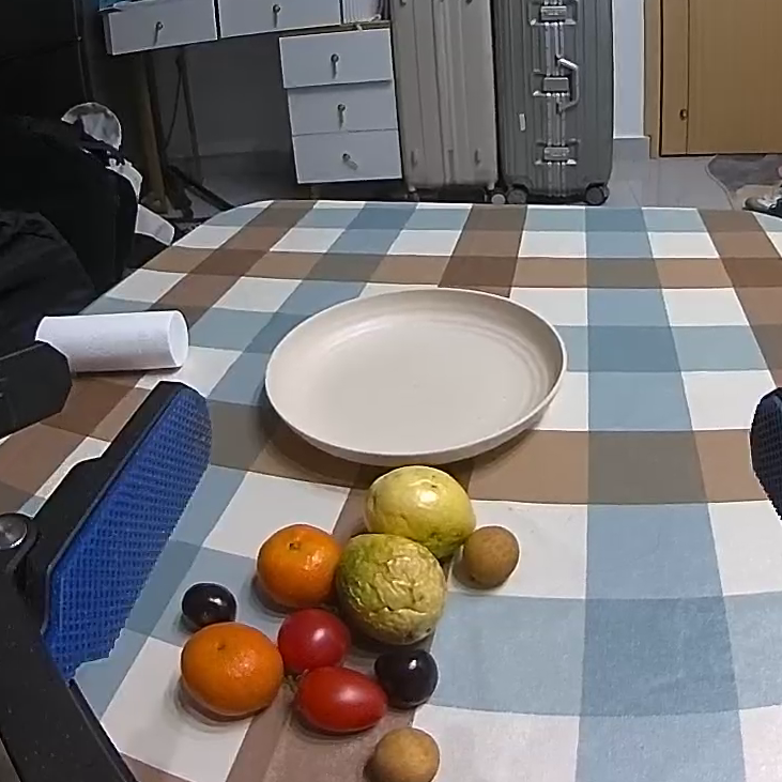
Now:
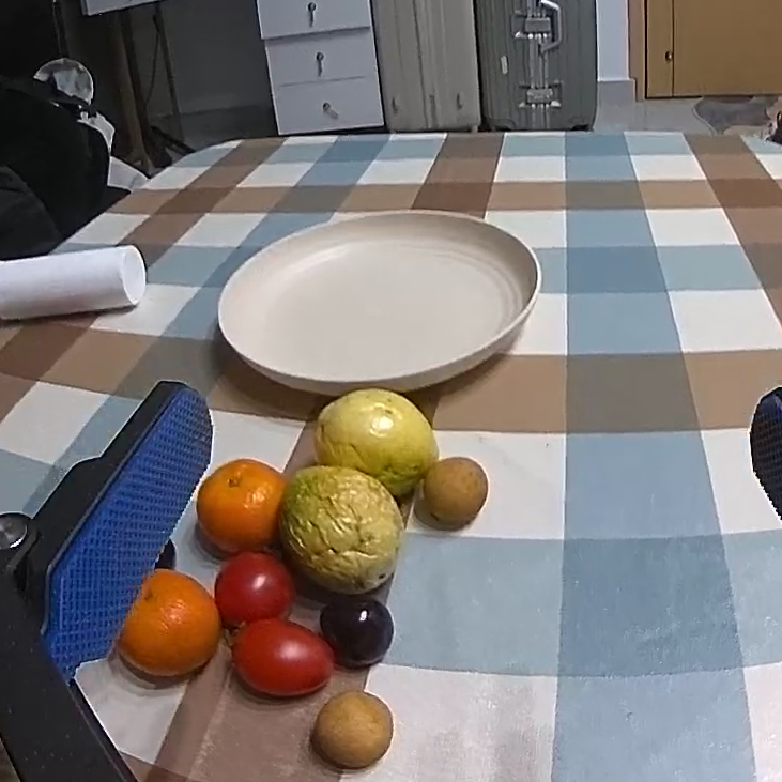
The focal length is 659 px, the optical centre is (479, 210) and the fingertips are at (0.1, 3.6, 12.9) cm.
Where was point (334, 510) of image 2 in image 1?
[390, 574]
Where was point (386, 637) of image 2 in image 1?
[432, 682]
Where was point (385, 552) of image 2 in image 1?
[433, 610]
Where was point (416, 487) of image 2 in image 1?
[456, 552]
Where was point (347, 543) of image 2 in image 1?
[401, 603]
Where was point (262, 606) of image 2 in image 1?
[322, 655]
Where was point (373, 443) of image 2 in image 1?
[421, 514]
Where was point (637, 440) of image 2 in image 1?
[651, 510]
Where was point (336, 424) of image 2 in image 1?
[387, 497]
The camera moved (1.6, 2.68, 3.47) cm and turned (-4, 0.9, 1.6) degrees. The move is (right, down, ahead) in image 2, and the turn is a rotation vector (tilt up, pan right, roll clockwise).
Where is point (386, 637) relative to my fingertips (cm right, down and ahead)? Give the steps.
In image 1: (432, 682)
Lens distortion: too large to triangulate
Estimated depth ≈ 20.1 cm
Right of the camera ≈ -3.4 cm
Down from the camera ≈ 15.5 cm
From the fingertips = (right, down, depth) − fingertips = (-3.4, 15.5, 20.1) − (0.1, 3.6, 12.9) = (-3.5, 11.9, 7.2) cm
Is that point where the fingertips would close? no
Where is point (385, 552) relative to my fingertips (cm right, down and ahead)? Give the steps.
In image 1: (433, 610)
Lens distortion: too large to triangulate
Estimated depth ≈ 21.9 cm
Right of the camera ≈ -3.5 cm
Down from the camera ≈ 12.7 cm
From the fingertips = (right, down, depth) − fingertips = (-3.5, 12.7, 21.9) − (0.1, 3.6, 12.9) = (-3.6, 9.1, 9.0) cm
Is that point where the fingertips would close? no
